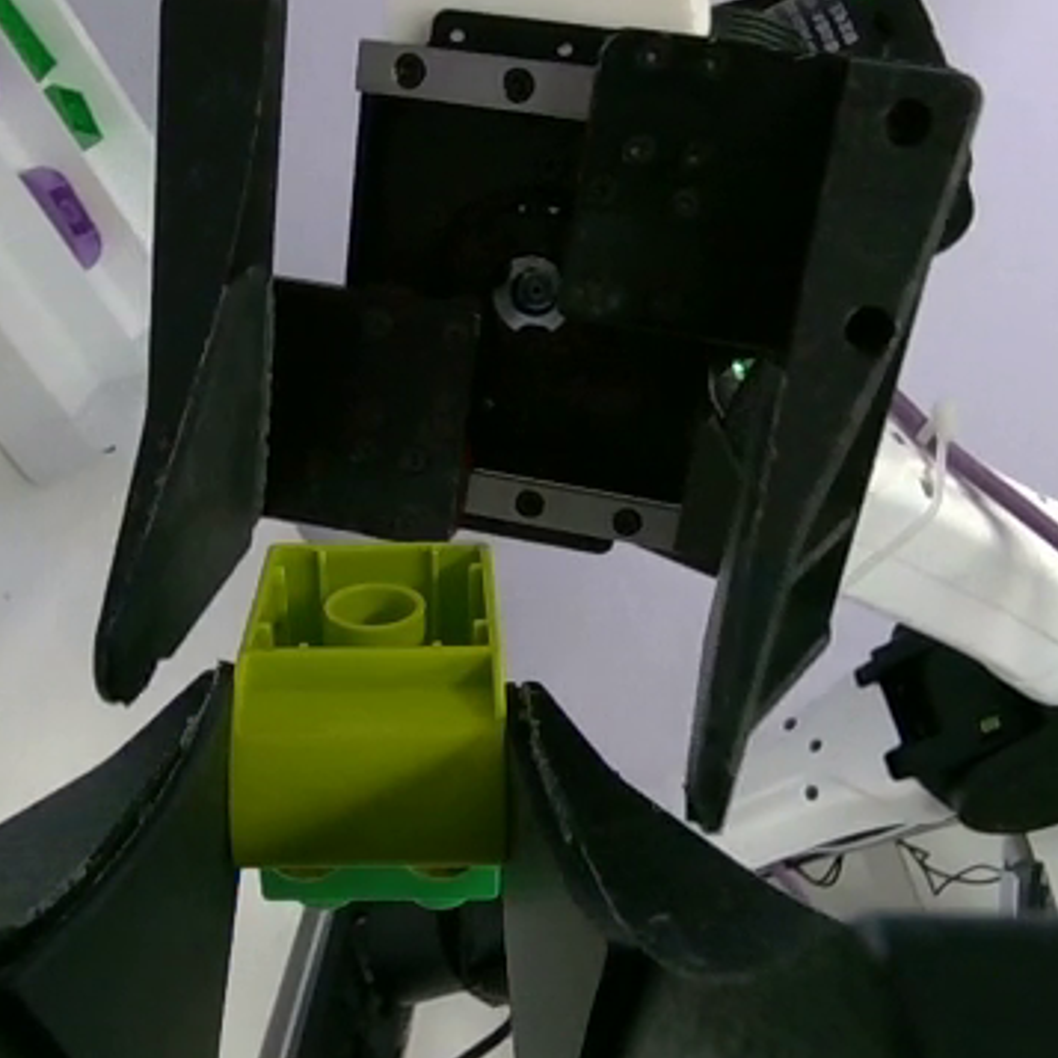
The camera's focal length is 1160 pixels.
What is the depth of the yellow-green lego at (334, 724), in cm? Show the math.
Real span: about 3.0 cm
Endpoints: (235, 724), (502, 724)
Span in pixels = 502 - 235 = 267 px
Depth = focal length * real span / span in pixels = 1160 * 3.0 / 267 = 13.0 cm
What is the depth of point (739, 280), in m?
0.200
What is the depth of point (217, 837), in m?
0.121
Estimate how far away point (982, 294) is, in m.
0.713
